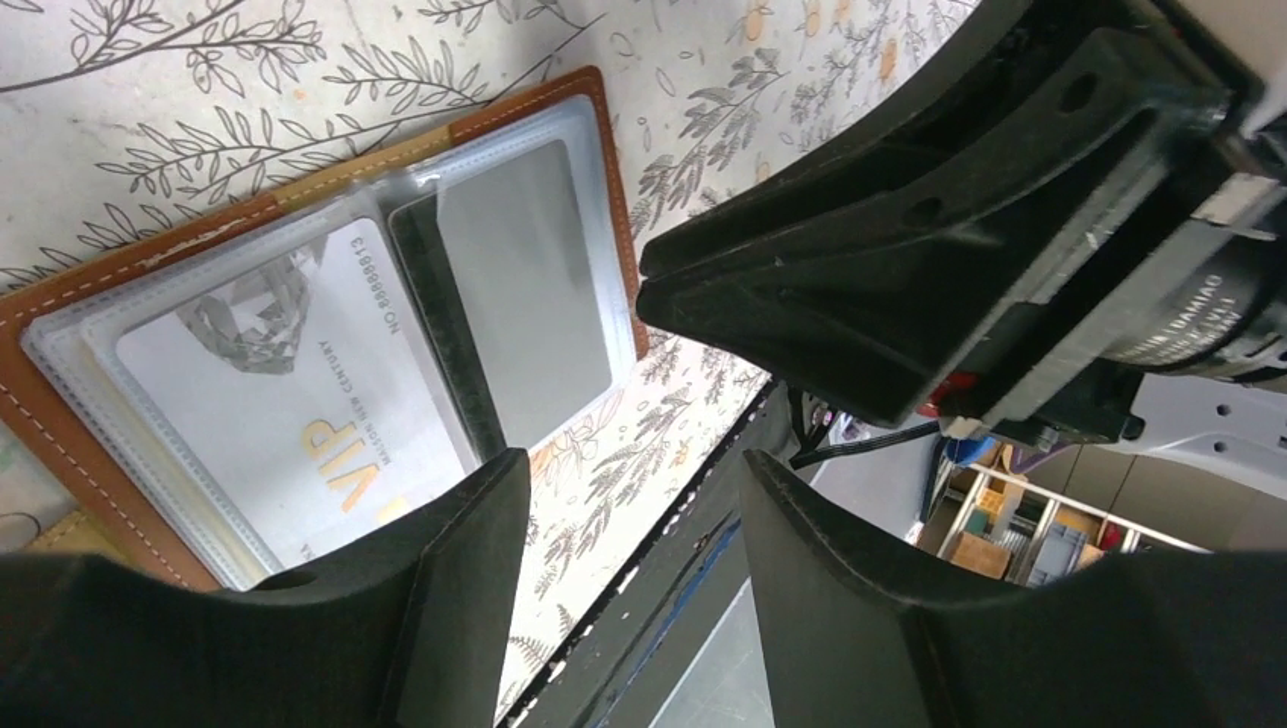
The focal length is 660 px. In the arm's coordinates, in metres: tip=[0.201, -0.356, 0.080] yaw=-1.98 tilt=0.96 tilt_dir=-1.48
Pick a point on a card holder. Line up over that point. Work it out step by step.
Card holder: at (91, 466)
Going straight down, the gripper lands at: (480, 381)
Gap right in the image ≈ -0.083 m
Gap up in the image ≈ 0.014 m (as if seen from straight overhead; perspective puts the point's pixel below the landing spot)
Image right, in the arm's axes = (cos(yaw), sin(yaw)) = (cos(-1.98), sin(-1.98)) = (-0.398, -0.917)
Image up, in the arm's axes = (-sin(yaw), cos(yaw)) = (0.917, -0.398)
Move = gap right · image right + gap up · image up = -0.083 · (-0.398, -0.917) + 0.014 · (0.917, -0.398) = (0.046, 0.071) m
New position = tip + move = (0.201, -0.356) + (0.046, 0.071) = (0.247, -0.285) m
Length of the move = √(0.046² + 0.071²) = 0.085 m
Lined up before the move (within 0.02 m)? 0.085 ≥ 0.02, so no
